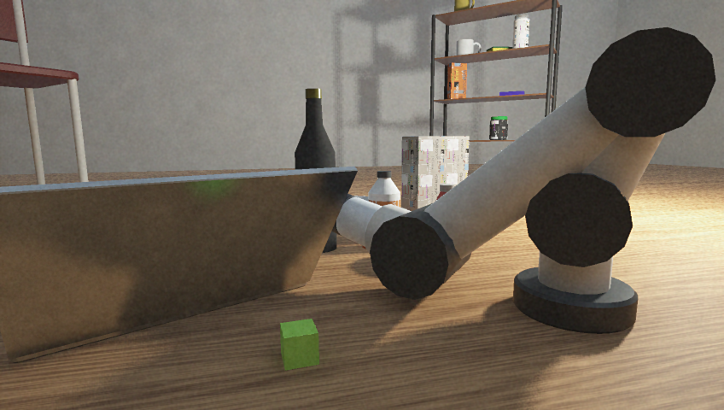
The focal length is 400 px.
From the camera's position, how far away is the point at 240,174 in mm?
380

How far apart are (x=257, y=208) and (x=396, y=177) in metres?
1.897

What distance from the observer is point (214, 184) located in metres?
0.365

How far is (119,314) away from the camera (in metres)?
0.414

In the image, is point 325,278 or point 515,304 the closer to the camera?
point 515,304

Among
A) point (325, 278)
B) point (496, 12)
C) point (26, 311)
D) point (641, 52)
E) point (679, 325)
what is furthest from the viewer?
point (496, 12)

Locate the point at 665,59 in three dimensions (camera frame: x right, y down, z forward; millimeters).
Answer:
(280, -135, 370)

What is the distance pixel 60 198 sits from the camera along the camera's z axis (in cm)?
29.7

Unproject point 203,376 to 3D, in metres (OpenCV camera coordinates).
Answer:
(-0.142, 0.153, 0.358)

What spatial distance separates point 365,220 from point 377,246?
2.58 inches

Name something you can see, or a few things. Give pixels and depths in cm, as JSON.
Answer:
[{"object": "cube", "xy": [299, 344], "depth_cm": 36.6}, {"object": "laptop", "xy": [154, 250], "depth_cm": 38.1}]

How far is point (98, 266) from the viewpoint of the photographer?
0.358m

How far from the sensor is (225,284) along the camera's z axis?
0.478 m

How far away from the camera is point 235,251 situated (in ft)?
1.461

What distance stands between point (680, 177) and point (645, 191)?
836 mm

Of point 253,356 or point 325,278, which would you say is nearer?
point 253,356

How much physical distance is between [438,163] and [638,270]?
0.425 meters

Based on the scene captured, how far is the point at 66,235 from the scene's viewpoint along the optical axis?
320mm
